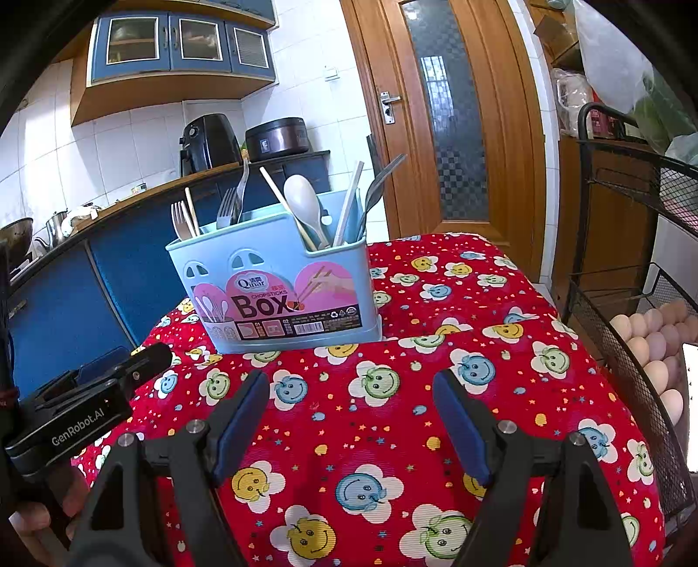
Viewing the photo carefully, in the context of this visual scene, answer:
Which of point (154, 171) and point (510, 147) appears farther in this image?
point (510, 147)

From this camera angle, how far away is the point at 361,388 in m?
0.197

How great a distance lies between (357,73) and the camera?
3.224ft

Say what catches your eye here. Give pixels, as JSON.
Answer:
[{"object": "black wire rack", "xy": [623, 350]}]

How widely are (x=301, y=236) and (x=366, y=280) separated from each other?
0.213 ft

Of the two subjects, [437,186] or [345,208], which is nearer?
[345,208]

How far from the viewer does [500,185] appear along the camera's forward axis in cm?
106.2

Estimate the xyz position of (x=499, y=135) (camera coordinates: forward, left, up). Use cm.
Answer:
(92.9, -70.6, 79.0)

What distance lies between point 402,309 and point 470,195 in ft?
3.802

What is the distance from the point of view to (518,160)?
3.126 ft

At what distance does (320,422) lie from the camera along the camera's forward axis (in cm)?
18.0

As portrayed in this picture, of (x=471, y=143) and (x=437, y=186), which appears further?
(x=437, y=186)

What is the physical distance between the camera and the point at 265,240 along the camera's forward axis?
0.196 metres

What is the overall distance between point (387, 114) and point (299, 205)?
47.64 inches

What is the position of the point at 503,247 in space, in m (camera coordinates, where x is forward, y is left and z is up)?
(1.222, -0.807, 0.295)

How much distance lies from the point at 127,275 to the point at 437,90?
1411mm

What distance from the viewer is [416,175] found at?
120.5 cm

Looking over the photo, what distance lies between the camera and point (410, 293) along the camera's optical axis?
318mm
